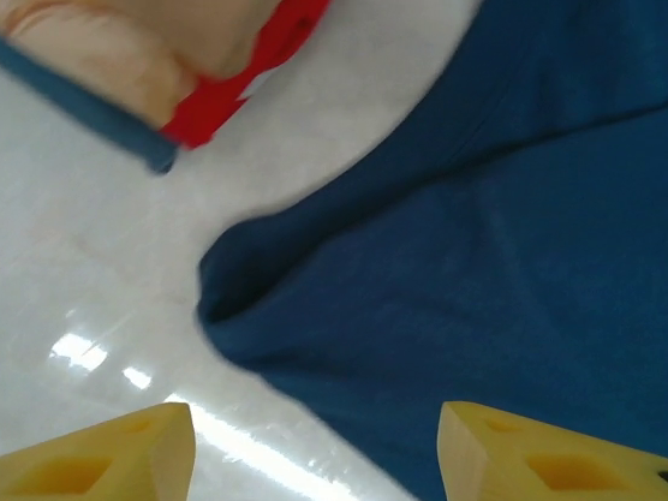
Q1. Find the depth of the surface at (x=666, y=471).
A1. The depth is 0.065 metres.

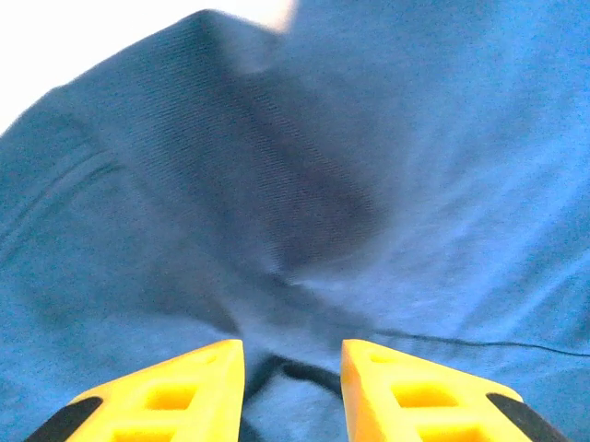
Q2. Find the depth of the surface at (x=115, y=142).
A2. The depth is 0.084 metres.

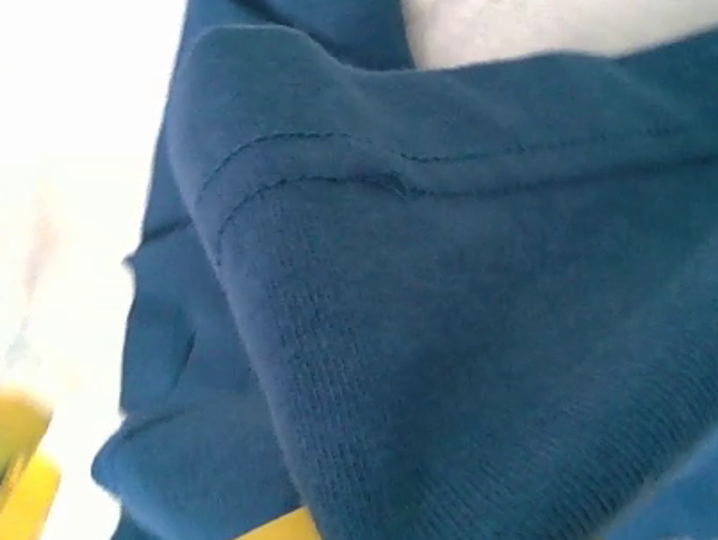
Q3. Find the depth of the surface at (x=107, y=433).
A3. The depth is 0.333 metres.

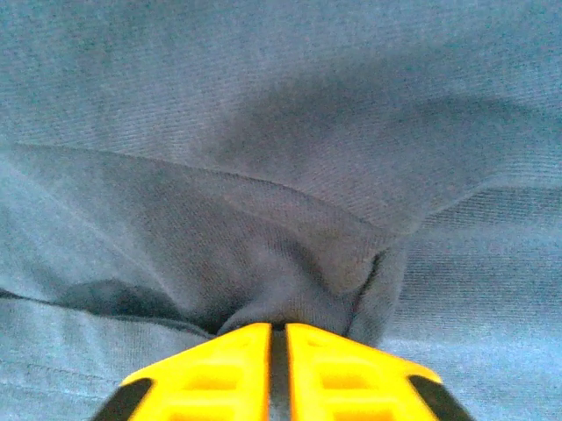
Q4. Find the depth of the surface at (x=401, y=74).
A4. The depth is 0.071 metres.

